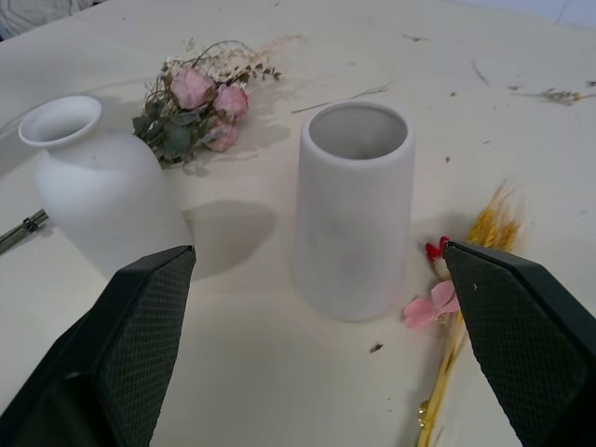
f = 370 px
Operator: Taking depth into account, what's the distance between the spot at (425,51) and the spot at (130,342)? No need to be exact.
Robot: 563 millimeters
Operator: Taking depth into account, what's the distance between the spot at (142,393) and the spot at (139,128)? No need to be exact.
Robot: 343 millimeters
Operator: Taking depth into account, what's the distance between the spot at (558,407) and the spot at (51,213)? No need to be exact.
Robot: 256 millimeters
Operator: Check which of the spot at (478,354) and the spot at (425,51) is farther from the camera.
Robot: the spot at (425,51)
